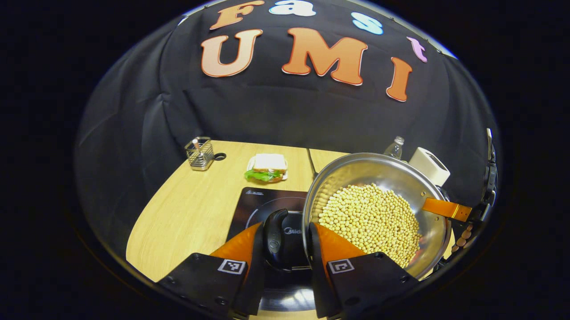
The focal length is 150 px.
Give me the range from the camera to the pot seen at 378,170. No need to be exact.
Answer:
22 centimeters
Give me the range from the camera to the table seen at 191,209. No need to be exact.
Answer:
31 centimeters
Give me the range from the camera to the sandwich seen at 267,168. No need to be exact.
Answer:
45 centimeters
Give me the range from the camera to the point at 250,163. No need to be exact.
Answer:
52 centimeters
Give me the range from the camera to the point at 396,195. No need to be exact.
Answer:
21 centimeters
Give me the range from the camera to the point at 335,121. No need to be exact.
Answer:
61 centimeters
